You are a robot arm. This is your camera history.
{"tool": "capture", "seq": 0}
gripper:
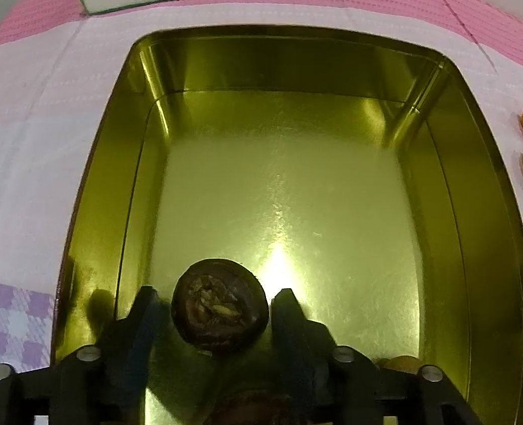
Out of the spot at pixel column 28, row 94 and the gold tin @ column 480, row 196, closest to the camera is the gold tin @ column 480, row 196.
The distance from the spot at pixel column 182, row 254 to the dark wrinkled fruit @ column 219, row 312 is 4.0cm.
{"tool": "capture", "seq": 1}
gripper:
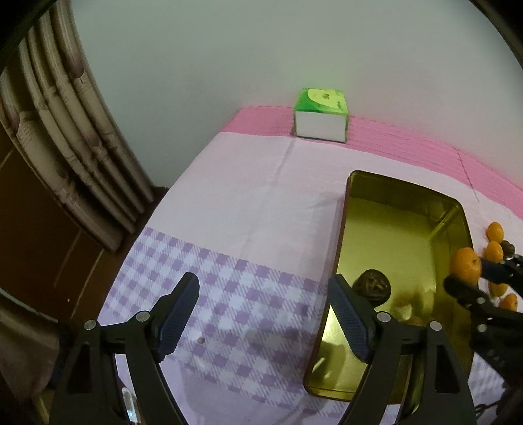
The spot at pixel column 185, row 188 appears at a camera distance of 30.1cm.
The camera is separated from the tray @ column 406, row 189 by 20.3cm.
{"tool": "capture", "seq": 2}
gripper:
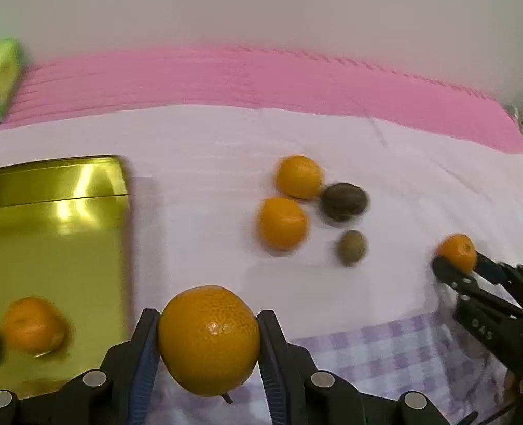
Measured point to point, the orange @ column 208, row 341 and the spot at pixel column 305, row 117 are 30.5cm apart.
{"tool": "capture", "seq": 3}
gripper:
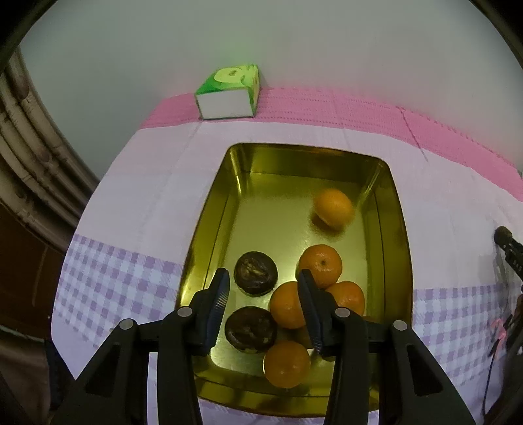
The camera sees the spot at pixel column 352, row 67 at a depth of 28.8cm.
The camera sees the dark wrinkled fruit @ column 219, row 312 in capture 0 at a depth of 10.6cm.
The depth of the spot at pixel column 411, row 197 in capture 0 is 15.4cm.
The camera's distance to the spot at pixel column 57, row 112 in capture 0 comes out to 16.8cm.
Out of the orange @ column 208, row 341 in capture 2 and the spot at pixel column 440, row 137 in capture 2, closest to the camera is the orange @ column 208, row 341 in capture 2.
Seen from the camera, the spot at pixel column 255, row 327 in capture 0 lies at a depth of 10.8cm.
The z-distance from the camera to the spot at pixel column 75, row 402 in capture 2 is 5.5cm.
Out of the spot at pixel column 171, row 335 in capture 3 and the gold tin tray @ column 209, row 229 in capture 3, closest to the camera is the spot at pixel column 171, row 335 in capture 3.
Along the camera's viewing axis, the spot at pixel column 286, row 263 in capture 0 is 13.7cm out.
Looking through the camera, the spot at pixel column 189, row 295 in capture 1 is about 9.6cm away.
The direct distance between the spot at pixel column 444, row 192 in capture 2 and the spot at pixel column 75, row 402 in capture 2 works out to 38.5cm.
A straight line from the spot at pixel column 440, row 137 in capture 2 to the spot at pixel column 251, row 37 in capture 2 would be 30.5cm long.
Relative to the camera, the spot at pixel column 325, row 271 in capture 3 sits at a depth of 15.0cm.
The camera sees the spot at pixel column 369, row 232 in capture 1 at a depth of 21.8cm.
